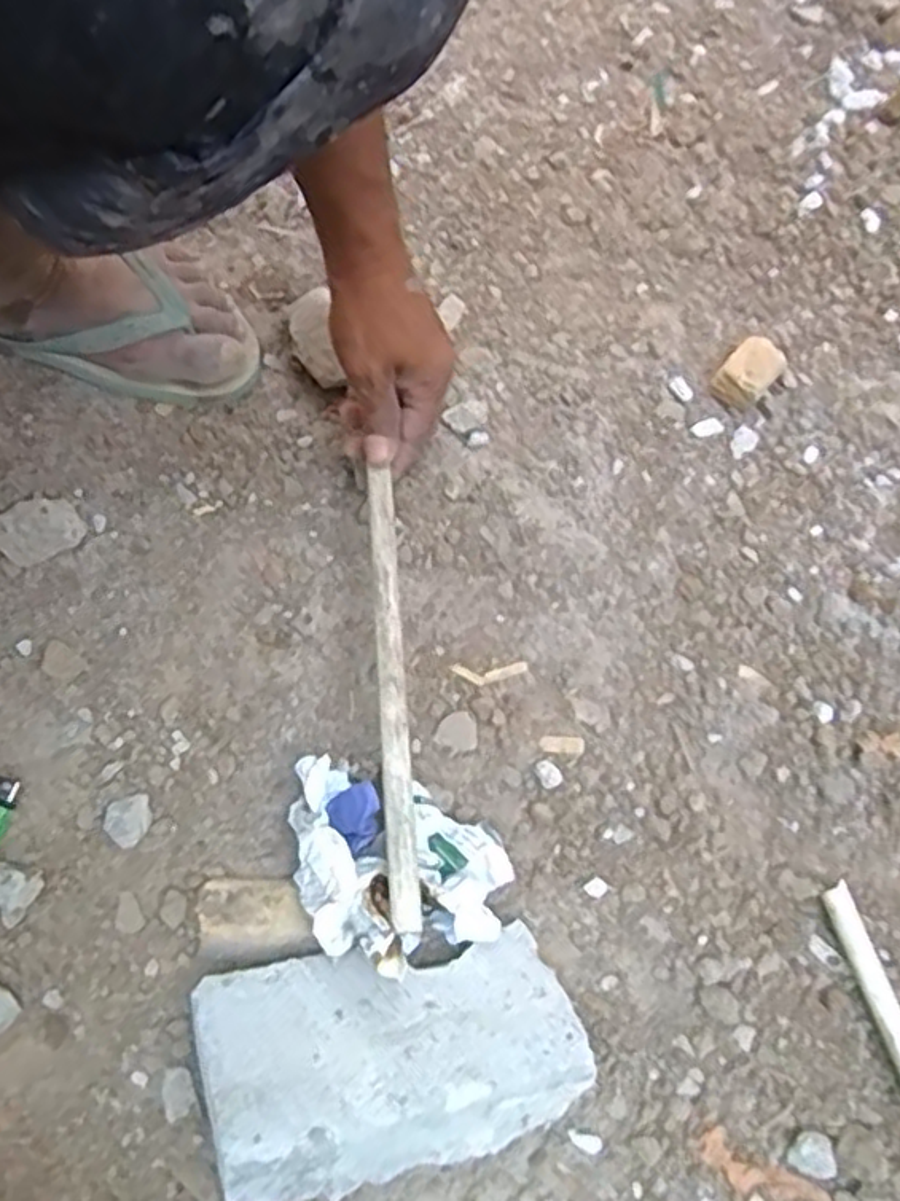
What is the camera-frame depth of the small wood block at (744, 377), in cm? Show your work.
Edges: (775, 344), (722, 401)
Real size across the view ≈ 5.8 cm
Apparent size = √((775 - 722)² + (401 - 344)²) = 78 px
Focal length ≈ 920 px
Distance = focal length · real size / apparent size = 920 · 5.8 / 78 = 68.4 cm
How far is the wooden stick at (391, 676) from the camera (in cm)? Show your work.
Edges: (377, 467), (406, 941)
Real size across the view ≈ 27.4 cm
Apparent size = √((406 - 377)² + (941 - 467)²) = 475 px
Distance = focal length · real size / apparent size = 920 · 27.4 / 475 = 53.1 cm
